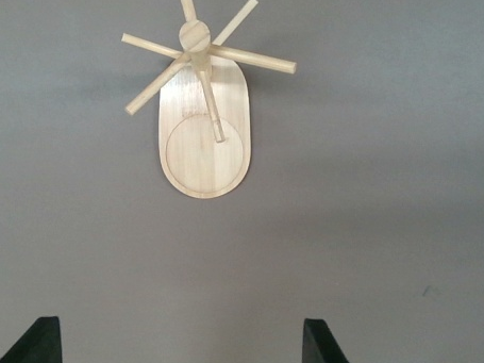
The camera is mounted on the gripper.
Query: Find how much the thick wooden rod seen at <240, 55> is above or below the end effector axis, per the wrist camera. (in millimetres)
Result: up by 166 mm
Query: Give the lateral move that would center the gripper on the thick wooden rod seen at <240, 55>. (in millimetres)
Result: right by 41 mm
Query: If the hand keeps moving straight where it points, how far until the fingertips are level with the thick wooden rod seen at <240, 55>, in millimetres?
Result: around 238 mm
